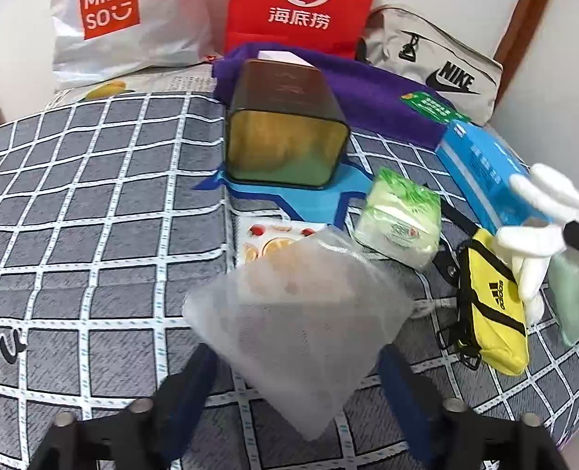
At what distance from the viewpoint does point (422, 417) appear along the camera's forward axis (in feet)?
0.204

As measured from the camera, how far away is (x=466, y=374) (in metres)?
0.140

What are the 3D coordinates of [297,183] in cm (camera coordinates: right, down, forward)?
(0.6, -3.9, 21.6)

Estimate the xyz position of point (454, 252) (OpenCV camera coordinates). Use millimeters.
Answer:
(131, 11, 201)

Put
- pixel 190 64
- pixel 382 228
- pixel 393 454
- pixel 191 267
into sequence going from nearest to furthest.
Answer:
1. pixel 393 454
2. pixel 191 267
3. pixel 382 228
4. pixel 190 64

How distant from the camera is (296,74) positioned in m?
0.218

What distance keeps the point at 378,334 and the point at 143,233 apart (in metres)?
0.149

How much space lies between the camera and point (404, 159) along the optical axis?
0.928 ft

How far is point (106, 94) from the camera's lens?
0.286 metres

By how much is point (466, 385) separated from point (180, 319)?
6.77 inches

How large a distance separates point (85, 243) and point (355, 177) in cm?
21.2

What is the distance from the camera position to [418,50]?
0.413 m

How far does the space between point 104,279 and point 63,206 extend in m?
0.085

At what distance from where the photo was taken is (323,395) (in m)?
0.106

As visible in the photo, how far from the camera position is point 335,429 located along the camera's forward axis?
0.349ft

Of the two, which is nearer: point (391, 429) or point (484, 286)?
point (391, 429)

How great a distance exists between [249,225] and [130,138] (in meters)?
0.147

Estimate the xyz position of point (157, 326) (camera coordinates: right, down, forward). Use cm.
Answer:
(-6.5, 4.2, 12.3)

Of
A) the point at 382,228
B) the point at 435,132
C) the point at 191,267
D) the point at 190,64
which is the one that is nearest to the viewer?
the point at 191,267

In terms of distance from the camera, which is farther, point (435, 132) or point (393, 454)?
point (435, 132)

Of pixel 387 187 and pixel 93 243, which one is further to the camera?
pixel 387 187

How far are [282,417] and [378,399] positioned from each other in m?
0.050

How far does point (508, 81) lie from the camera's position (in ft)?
1.841
